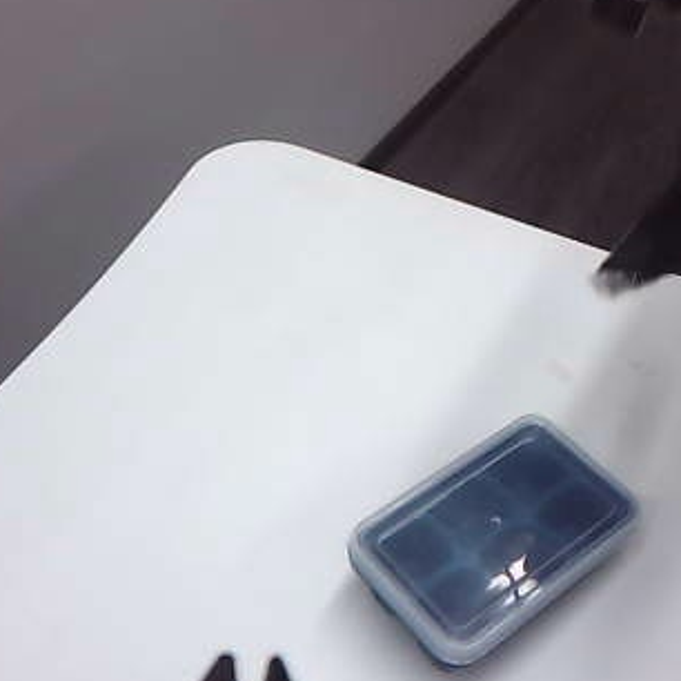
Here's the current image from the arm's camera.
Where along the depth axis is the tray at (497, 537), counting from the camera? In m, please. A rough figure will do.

0.41 metres, roughly.

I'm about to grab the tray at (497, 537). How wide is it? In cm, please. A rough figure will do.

My estimate is 7 centimetres.

